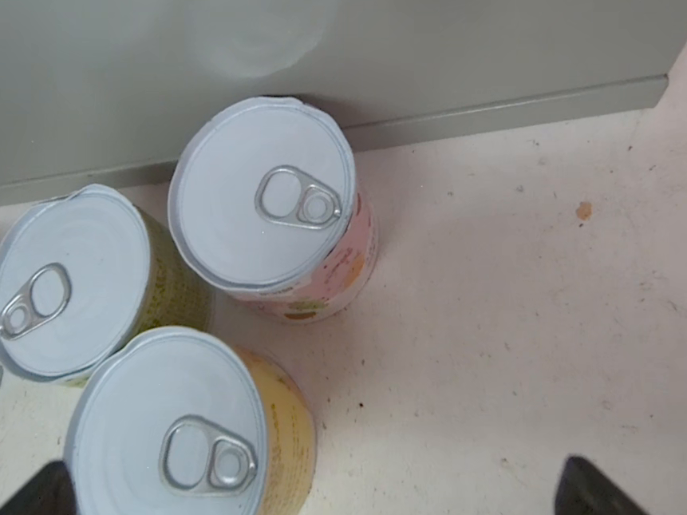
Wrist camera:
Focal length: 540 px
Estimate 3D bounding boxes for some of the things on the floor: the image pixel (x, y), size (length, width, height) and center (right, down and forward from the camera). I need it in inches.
- tin can: [267, 204]; [3.0, 2.8, 2.4]; [-0.9, -0.6, 9.0] in

